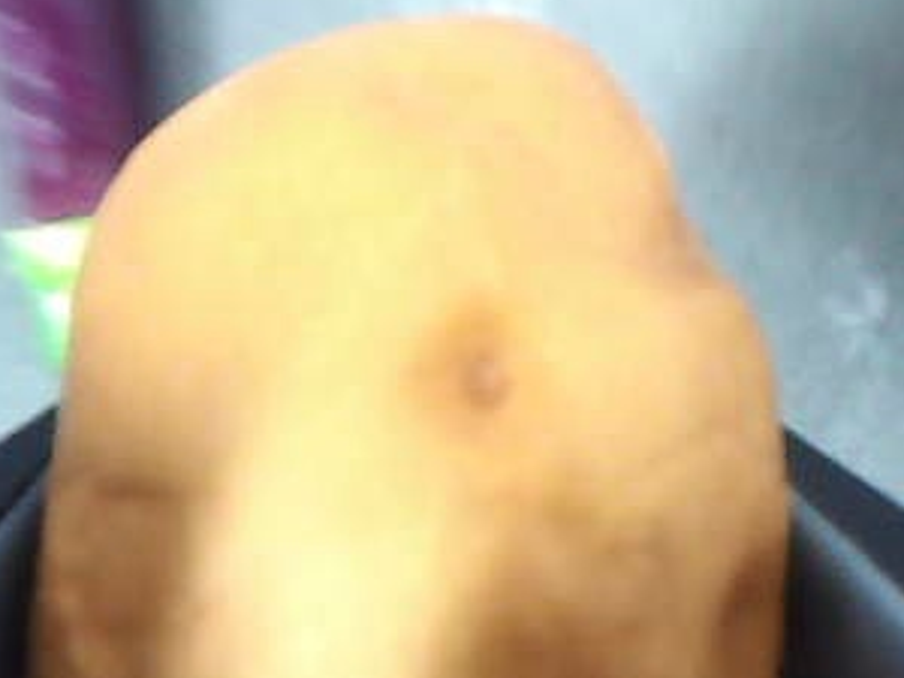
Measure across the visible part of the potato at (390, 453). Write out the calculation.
True size ≈ 5.2 cm
Opposite edges: (55, 453), (781, 453)
Size in the image = 781 − 55 = 726 px
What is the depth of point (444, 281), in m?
0.086
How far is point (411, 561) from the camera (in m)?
0.078
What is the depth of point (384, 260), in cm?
8.7
